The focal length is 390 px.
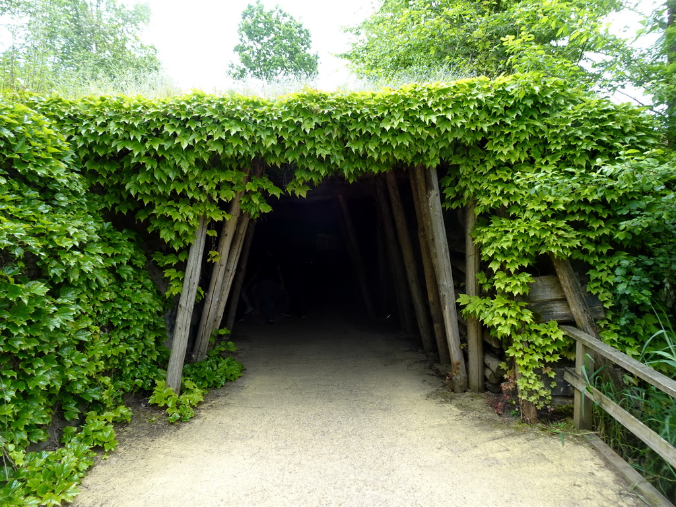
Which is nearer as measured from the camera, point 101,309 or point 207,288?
point 101,309

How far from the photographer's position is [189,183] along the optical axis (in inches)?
150

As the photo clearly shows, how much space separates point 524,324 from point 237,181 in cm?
315

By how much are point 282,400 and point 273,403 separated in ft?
0.41

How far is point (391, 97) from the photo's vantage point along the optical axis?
12.0 feet

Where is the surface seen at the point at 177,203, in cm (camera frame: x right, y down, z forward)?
(-165, -51, 395)

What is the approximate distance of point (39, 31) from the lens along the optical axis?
6.57 metres

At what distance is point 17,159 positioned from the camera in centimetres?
284

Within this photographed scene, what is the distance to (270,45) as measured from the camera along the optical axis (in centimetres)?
2800

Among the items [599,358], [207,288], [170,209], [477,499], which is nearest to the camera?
[477,499]

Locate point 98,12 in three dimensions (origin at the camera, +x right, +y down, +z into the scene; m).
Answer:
(-9.65, -9.71, 15.54)

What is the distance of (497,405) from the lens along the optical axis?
3811 millimetres

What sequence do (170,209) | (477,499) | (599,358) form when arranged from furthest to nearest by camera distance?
(170,209), (599,358), (477,499)

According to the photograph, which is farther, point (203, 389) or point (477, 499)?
point (203, 389)

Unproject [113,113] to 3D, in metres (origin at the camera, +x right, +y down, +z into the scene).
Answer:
(-2.08, -1.30, 3.56)

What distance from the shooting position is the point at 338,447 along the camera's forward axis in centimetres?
328

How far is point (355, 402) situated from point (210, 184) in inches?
109

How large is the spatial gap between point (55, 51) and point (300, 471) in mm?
14889

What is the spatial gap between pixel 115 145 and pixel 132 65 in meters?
11.5

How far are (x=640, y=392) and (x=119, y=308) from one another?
14.7 ft

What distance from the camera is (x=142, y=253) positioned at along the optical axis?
3975mm

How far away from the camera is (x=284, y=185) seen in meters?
5.86

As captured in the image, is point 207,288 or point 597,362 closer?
point 597,362
